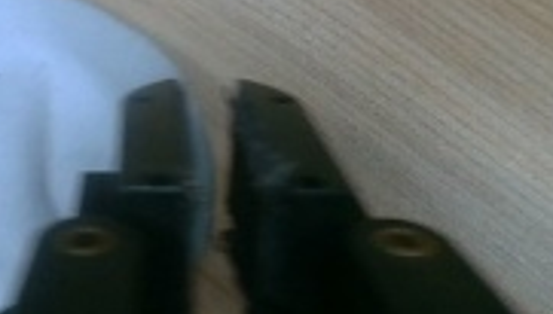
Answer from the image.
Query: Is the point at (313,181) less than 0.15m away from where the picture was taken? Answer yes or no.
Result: Yes
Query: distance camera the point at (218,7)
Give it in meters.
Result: 0.131m
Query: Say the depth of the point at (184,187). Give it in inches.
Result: 3.1in
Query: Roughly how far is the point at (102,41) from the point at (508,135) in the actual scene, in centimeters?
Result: 7.8cm
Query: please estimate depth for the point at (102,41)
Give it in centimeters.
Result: 11.4cm
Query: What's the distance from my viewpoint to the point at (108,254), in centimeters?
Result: 6.9cm
